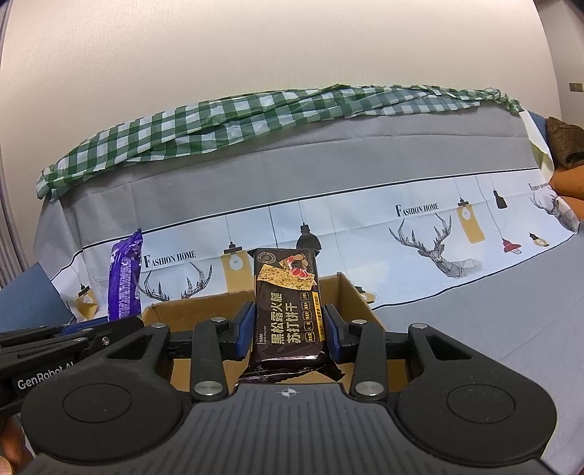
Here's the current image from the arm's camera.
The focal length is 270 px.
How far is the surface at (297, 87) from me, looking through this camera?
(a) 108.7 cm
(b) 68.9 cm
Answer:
b
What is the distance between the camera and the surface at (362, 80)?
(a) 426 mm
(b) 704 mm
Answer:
b
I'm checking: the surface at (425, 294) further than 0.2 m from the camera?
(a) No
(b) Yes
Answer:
b
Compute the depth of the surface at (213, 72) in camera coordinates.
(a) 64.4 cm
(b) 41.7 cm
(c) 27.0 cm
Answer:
a
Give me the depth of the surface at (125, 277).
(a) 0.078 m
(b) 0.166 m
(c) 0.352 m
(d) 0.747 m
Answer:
b
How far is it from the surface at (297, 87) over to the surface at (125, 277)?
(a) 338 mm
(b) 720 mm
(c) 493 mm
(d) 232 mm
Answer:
b
